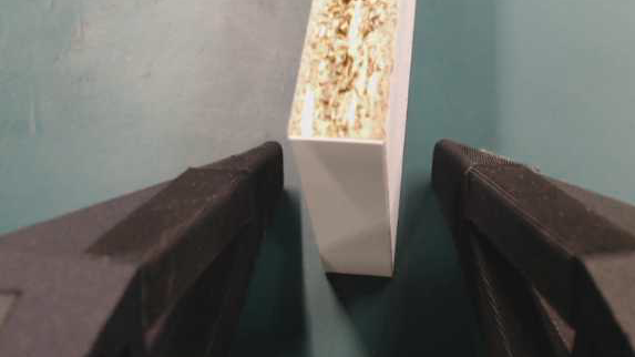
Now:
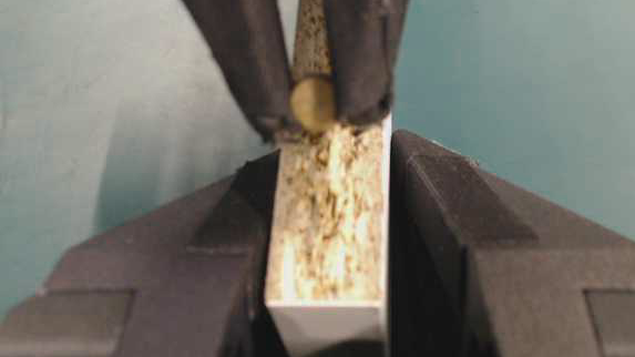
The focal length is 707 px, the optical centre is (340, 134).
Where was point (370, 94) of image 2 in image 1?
moved
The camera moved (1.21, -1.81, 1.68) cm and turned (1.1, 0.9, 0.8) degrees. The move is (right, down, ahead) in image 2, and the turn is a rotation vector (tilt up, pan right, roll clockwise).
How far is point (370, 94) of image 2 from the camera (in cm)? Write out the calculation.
Match in image 1: it moved, so can't triangulate
Estimated depth ≈ 9.1 cm
